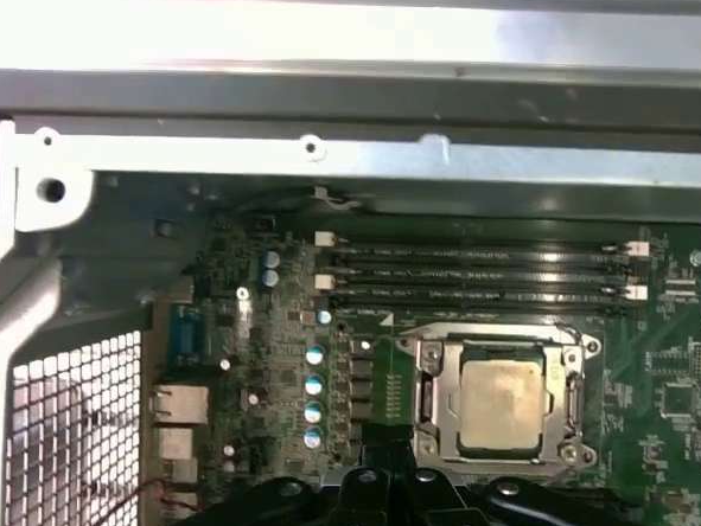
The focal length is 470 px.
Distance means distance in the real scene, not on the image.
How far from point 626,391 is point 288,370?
171 millimetres

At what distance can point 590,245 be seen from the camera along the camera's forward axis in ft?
0.76

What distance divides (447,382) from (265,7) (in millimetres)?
224

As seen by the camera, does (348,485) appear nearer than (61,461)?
Yes

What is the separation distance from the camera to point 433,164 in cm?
8.7

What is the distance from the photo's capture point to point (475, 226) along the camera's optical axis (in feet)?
0.77

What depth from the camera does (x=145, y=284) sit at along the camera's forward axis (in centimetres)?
16.3

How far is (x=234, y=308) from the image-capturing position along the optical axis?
0.780 feet

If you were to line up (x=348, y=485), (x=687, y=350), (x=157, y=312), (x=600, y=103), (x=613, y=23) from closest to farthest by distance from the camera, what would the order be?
(x=600, y=103), (x=348, y=485), (x=157, y=312), (x=687, y=350), (x=613, y=23)

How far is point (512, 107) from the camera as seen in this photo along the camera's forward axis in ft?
0.28

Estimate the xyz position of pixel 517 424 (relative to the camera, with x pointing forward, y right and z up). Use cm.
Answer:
(22.7, 8.1, -7.9)

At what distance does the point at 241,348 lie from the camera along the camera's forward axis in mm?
238

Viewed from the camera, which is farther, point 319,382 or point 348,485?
point 319,382

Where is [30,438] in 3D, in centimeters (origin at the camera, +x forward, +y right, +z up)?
(13.5, -9.2, -5.1)

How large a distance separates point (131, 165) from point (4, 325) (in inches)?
2.02

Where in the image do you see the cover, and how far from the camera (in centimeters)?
(439, 392), 23.0 centimeters

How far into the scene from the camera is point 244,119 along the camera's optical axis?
0.09 meters

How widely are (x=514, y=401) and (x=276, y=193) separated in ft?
0.49

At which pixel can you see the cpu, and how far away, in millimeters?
(499, 403), 227 millimeters
